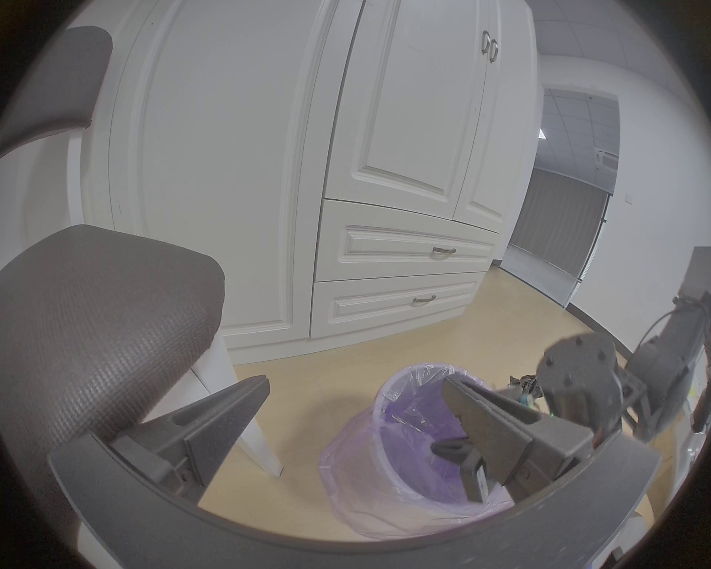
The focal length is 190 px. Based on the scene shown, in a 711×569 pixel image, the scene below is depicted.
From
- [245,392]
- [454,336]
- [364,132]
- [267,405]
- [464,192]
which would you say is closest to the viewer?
[245,392]

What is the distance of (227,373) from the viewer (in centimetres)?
10.7

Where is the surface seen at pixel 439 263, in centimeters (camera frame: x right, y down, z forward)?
(27.6, -7.0, 59.2)

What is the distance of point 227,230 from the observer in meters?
0.296

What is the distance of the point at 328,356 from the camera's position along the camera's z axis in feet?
1.883

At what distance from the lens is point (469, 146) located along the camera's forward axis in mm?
413

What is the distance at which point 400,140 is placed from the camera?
1.110 feet

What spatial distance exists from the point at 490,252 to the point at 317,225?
0.748m

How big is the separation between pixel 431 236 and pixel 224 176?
0.505 metres

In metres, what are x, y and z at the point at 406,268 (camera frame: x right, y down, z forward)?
(0.145, -0.049, 0.533)

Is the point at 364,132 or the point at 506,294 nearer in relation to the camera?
the point at 364,132

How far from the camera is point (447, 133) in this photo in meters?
0.367

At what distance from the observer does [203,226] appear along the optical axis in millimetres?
272

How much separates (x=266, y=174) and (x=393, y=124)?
0.269m

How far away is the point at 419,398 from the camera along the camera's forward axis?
30.8 centimetres

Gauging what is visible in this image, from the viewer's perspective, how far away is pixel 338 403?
44.5 centimetres

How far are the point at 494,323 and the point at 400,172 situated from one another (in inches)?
37.83

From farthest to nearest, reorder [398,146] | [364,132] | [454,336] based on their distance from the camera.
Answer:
[454,336] → [398,146] → [364,132]

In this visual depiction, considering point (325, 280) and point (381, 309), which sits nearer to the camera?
point (325, 280)

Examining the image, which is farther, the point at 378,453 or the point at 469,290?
the point at 469,290

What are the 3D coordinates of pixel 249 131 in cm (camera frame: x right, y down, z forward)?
(-16.8, -24.4, 23.0)

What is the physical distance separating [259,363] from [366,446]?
41.7 cm

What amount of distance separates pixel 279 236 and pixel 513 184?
2.851 feet
